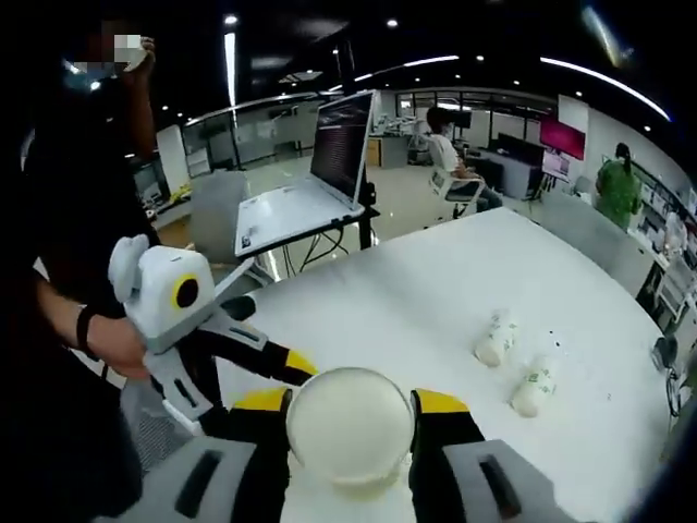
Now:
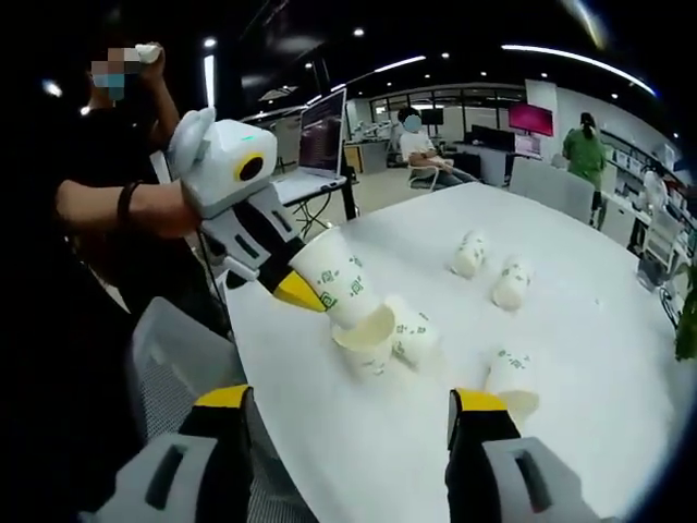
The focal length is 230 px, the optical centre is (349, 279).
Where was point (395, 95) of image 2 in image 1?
[422, 91]
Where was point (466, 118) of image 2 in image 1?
[493, 124]
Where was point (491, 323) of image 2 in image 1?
[501, 430]
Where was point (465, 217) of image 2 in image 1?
[495, 264]
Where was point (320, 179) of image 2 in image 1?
[335, 203]
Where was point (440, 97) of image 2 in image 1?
[468, 99]
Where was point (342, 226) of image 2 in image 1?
[355, 258]
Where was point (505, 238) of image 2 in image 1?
[536, 302]
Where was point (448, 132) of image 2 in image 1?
[472, 135]
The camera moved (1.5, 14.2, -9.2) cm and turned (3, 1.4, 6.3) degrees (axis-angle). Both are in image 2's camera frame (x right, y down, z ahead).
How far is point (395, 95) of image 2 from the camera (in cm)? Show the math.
Match in image 1: (422, 91)
Lens distortion: too large to triangulate
Estimated depth ≈ 451.9 cm
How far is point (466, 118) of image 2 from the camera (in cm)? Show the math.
Match in image 1: (493, 124)
Lens distortion: too large to triangulate
Estimated depth ≈ 373.1 cm
